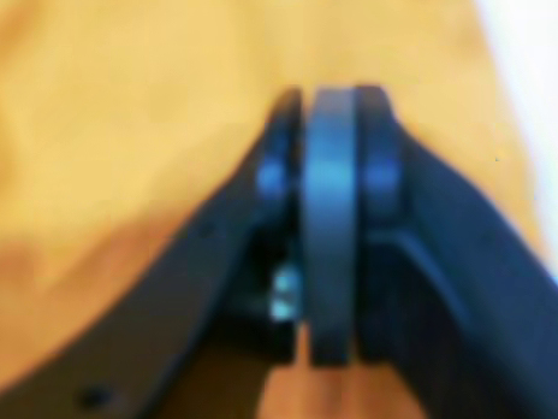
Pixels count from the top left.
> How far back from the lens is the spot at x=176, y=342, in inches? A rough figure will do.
About 3 in from the camera.
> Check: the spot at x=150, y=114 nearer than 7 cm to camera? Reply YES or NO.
NO
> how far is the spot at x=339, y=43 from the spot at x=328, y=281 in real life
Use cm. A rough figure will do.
About 6 cm, straight-line.
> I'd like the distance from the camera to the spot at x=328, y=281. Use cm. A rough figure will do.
It's roughly 9 cm from the lens.
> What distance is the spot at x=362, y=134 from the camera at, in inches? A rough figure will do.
Around 4 in.
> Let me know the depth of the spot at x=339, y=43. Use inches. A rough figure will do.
I'd say 5 in.
